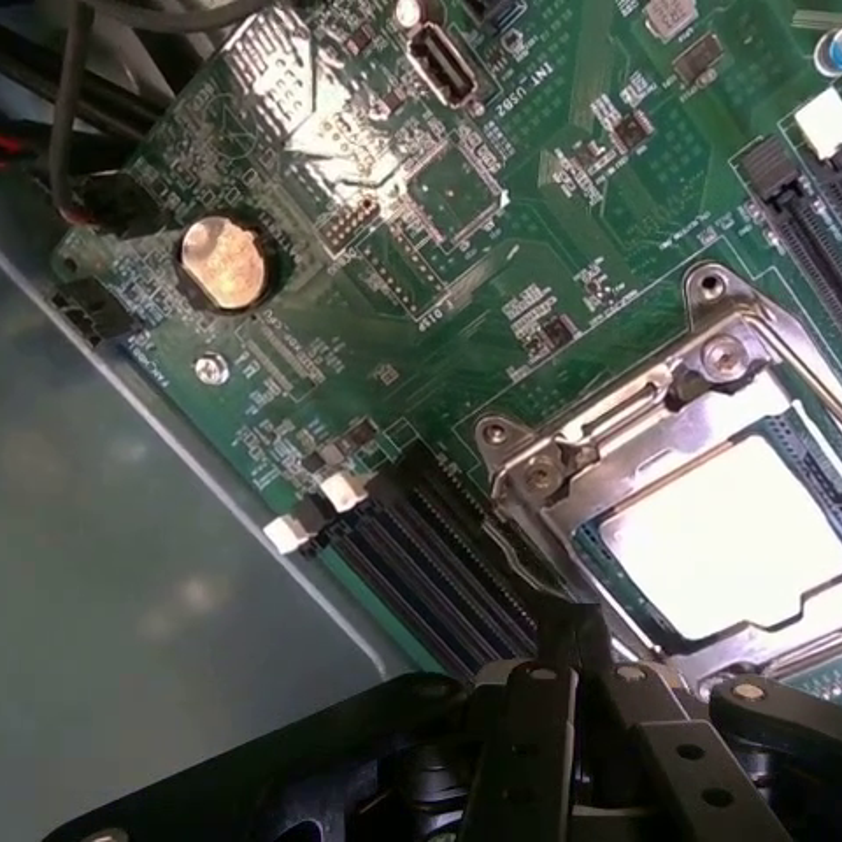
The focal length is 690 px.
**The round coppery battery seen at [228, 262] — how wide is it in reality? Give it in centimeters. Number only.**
2.0

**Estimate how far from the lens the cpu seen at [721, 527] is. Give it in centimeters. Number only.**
14.6

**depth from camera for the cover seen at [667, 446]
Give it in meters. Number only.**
0.142

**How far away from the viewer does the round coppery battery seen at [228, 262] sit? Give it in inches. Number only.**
5.8

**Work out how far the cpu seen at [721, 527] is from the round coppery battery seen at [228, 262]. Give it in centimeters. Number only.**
11.9

